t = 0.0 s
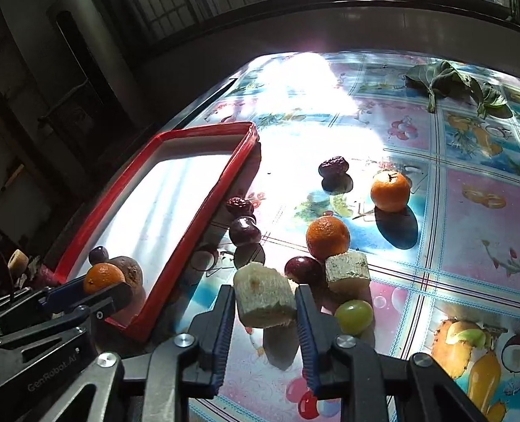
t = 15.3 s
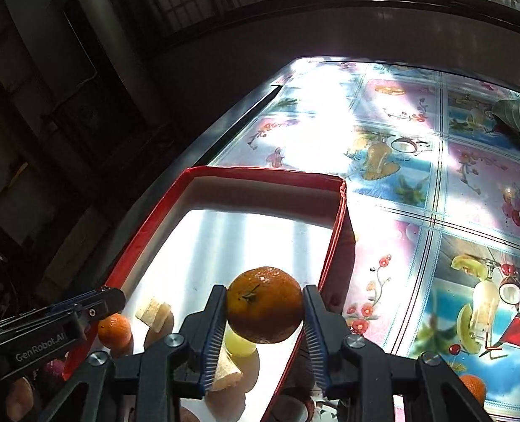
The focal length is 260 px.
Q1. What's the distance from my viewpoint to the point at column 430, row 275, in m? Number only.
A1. 0.169

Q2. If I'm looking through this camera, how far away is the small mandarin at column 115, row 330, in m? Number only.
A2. 0.191

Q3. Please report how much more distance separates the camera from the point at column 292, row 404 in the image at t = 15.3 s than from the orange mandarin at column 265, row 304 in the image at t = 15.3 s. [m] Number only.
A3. 0.039

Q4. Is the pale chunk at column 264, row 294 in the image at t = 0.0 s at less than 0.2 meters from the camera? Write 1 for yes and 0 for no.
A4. 1

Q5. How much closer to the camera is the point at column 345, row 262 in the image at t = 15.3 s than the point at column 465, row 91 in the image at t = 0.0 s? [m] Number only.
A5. 0.105

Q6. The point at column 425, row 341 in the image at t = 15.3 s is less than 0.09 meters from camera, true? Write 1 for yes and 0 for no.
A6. 0

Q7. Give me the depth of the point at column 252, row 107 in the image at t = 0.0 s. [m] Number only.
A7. 0.446

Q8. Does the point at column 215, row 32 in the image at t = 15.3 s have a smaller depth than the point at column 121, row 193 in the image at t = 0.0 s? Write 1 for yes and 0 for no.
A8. 0

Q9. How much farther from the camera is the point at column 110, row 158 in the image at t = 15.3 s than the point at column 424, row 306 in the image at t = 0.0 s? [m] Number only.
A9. 1.268

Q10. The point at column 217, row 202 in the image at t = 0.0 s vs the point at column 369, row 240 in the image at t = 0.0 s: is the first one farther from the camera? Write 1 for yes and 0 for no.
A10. 1

